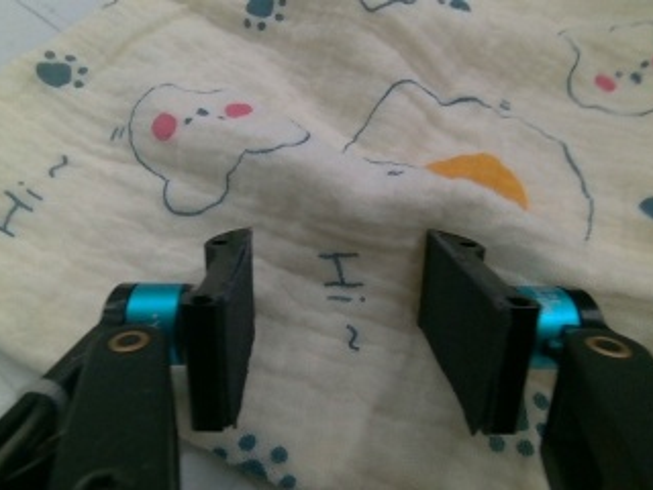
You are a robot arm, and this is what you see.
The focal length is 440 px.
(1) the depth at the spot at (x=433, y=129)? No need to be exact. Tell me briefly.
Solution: It's 0.14 meters away.
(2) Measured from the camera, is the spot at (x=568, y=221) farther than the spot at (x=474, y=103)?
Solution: No.
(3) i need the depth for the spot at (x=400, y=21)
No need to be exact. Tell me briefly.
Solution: Approximately 0.15 meters.
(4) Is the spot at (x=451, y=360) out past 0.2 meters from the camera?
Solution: No.
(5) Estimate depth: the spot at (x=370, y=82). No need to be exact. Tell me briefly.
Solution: Roughly 0.14 meters from the viewpoint.
